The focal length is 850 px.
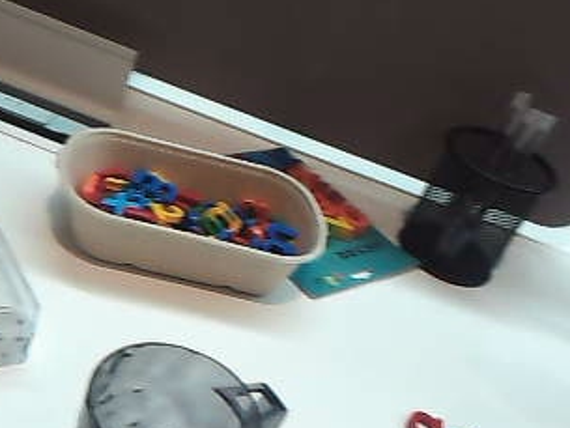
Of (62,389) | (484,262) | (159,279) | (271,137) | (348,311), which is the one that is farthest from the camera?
(271,137)

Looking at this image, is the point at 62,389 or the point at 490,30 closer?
the point at 62,389

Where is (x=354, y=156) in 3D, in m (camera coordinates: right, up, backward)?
(0.065, 0.054, -0.829)

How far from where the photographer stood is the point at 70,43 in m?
0.72

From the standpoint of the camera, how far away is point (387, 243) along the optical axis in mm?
717

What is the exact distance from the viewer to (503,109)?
745mm

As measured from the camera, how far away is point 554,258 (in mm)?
800

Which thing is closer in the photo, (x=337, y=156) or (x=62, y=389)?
(x=62, y=389)

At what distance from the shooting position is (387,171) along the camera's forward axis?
82.8 cm

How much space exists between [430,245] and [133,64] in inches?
11.50

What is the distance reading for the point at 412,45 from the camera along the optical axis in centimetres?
72.8

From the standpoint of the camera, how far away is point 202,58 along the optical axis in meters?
0.76

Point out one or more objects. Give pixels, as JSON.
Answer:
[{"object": "black mesh holder", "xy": [475, 208]}]

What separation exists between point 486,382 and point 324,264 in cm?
14.6

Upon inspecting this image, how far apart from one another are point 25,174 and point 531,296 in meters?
0.42

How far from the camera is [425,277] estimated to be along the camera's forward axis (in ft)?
2.29

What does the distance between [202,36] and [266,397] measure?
1.411 ft

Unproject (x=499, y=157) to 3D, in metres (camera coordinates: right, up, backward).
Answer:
(0.171, 0.043, -0.715)
